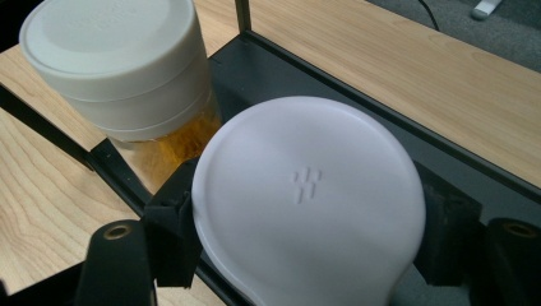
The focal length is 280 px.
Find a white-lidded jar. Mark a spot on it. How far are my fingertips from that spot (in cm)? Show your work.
Where the fingertips would meet: at (291, 169), depth ≈ 11.2 cm
White-lidded jar: at (309, 204), depth ≈ 5.9 cm
Forward = object depth - fingertip depth = 5.9 - 11.2 = -5.3 cm
Right of the fingertips ≈ 0.0 cm
Down from the fingertips ≈ 0.5 cm
Total distance = √(forward² + right² + down²) = √((-5.3)² + 0.0² + 0.5²) = 5.3 cm
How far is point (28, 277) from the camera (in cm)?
19.5
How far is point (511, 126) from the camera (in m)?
0.248
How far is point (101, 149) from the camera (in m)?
0.228
